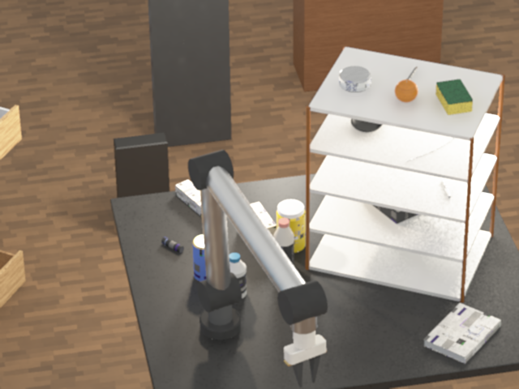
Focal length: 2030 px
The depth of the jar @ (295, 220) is 5.66 m.
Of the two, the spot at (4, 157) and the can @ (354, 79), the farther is the spot at (4, 157).
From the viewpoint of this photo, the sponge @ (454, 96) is 5.31 m away.
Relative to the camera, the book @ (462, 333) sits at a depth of 5.40 m.
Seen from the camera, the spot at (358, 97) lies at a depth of 5.38 m.
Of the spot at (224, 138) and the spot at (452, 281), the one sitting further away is the spot at (224, 138).
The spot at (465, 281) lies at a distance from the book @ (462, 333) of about 0.17 m.
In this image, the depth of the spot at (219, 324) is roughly 5.42 m.
